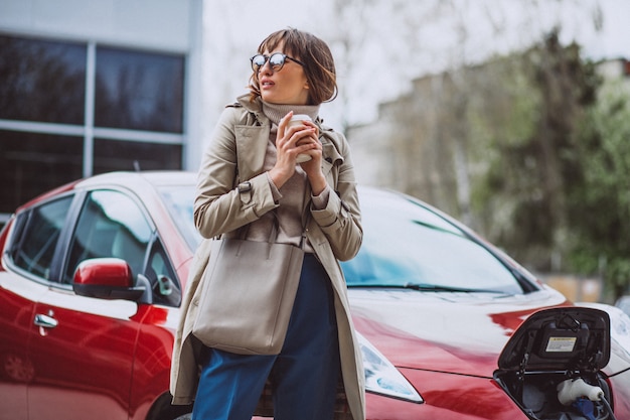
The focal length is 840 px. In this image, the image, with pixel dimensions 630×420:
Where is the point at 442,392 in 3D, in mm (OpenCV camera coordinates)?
(404, 578, 2670)

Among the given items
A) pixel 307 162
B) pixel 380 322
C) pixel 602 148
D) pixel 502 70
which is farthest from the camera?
pixel 602 148

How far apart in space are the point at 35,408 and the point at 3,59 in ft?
37.9

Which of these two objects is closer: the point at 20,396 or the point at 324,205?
the point at 324,205

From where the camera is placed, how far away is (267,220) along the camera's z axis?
7.54 feet

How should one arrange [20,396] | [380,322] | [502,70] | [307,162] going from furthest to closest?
[502,70] → [20,396] → [380,322] → [307,162]

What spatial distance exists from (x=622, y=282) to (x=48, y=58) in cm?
2337

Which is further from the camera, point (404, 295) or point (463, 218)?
point (463, 218)

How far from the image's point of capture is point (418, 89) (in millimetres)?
25734

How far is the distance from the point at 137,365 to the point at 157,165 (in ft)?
39.2

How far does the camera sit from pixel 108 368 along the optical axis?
328 centimetres

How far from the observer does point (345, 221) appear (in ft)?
7.66

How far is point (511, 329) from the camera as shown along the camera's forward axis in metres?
3.00

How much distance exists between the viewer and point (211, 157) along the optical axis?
2328 mm

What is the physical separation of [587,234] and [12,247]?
2817cm

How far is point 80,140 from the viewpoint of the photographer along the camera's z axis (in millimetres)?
14484

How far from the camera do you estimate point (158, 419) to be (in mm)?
3025

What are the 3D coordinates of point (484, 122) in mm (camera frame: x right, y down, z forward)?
(5149, -2658, 25562)

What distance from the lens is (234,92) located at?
28078 millimetres

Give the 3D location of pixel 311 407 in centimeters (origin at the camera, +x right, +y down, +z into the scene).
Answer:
(-1, 55, 233)

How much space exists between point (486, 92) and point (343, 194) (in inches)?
906

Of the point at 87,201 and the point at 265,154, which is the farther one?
the point at 87,201

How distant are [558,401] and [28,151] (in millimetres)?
12771
